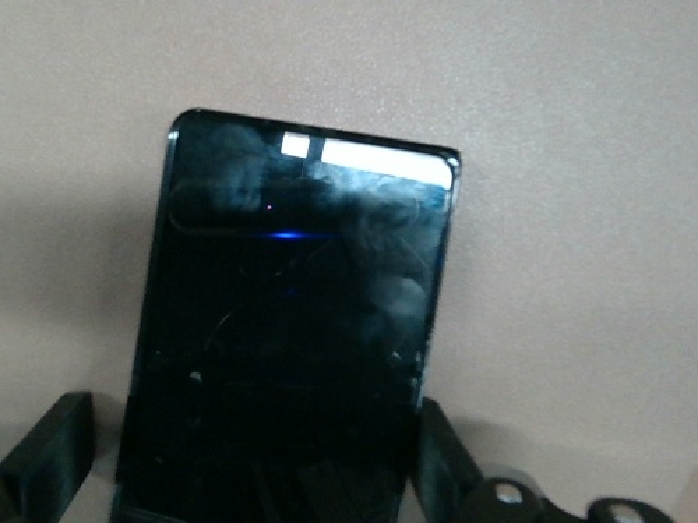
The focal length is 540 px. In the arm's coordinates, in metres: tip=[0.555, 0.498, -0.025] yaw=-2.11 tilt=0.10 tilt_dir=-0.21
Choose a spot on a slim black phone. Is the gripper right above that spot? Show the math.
Slim black phone: pixel (268, 433)
Going straight down, the gripper lands at: (254, 409)
Error right in the picture: about 0.006 m
Error up in the picture: about 0.006 m, after correcting for the viewing angle (in raw pixels, the point is below the landing spot)
Picture right, in the arm's axes = (cos(yaw), sin(yaw)) = (cos(-2.11), sin(-2.11)) = (-0.513, -0.858)
Picture up, in the arm's axes = (-sin(yaw), cos(yaw)) = (0.858, -0.513)
Move = error right * picture right + error up * picture up = 0.006 * (-0.513, -0.858) + 0.006 * (0.858, -0.513) = (0.002, -0.008) m
New position = tip + move = (0.555, 0.498) + (0.002, -0.008) = (0.557, 0.490) m
Distance to move = sqrt(0.002^2 + (-0.008)^2) = 0.008 m
Lined up (within 0.02 m)? 0.008 < 0.02, so yes
